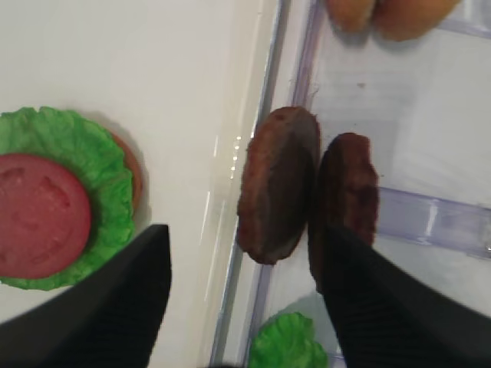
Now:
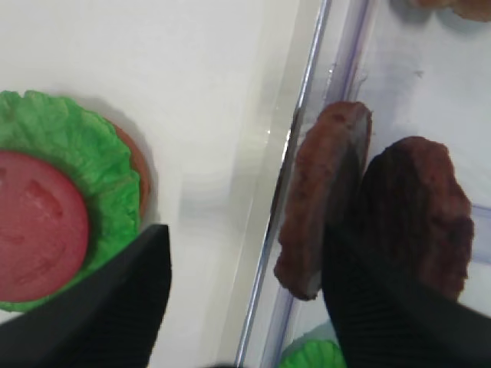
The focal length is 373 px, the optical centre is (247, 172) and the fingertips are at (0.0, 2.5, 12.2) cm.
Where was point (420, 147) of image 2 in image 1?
[347, 139]
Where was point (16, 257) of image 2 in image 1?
[32, 241]
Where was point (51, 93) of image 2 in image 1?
[59, 108]
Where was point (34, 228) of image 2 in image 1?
[46, 217]
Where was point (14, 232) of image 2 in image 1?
[30, 220]
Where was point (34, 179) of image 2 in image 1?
[47, 176]
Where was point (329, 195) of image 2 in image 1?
[272, 175]
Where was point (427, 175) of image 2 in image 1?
[347, 158]
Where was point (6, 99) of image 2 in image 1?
[25, 114]
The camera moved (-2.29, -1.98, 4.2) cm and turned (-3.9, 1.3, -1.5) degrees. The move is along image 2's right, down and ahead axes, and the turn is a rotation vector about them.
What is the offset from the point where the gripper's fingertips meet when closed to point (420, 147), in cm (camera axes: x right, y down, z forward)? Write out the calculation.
In image 1: (347, 139)
Lens distortion: small
Corrected for the turn = (347, 139) rotated by (3.9, -1.3, 1.5) degrees = (340, 116)
Parallax in x = 340 - 420 = -80 px
Pixels from centre = 340 - 247 = 93 px
Depth = (focal length · move right - pixels from centre · move ahead) / parallax = (373 · (-2.29) - 93 · 4.2) / (-80) = (-854.17 - 390.6) / (-80) = -1244.77 / (-80) = 15.6 cm
Right of the camera = (x - centre x) · depth / focal length = (420 - 247) · 15.6 / 373 = 7.2 cm
Down from the camera = (y - centre y) · depth / focal length = (147 - 172) · 15.6 / 373 = -1.0 cm
Offset = (right, down, depth) - fingertips = (7.2, -1.0, 15.6) - (0.0, 2.5, 12.2) = (7.2, -3.5, 3.4) cm
If I closed now, would that point be between the fingertips? no
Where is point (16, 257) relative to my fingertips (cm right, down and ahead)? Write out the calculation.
In image 1: (32, 241)
Lens distortion: small
Corrected for the turn = (32, 241) rotated by (3.9, -1.3, 1.5) degrees = (21, 210)
Parallax in y = 210 - 257 = -47 px
Pixels from centre = 210 - 172 = 38 px
Depth = (focal length · move down - pixels from centre · move ahead) / parallax = (373 · (-1.98) - 38 · 4.2) / (-47) = (-738.54 - 159.6) / (-47) = -898.14 / (-47) = 19.1 cm
Right of the camera = (x - centre x) · depth / focal length = (16 - 247) · 19.1 / 373 = -11.8 cm
Down from the camera = (y - centre y) · depth / focal length = (257 - 172) · 19.1 / 373 = 4.4 cm
Offset = (right, down, depth) - fingertips = (-11.8, 4.4, 19.1) - (0.0, 2.5, 12.2) = (-11.8, 1.9, 6.9) cm
If I closed now, would that point be between the fingertips? no
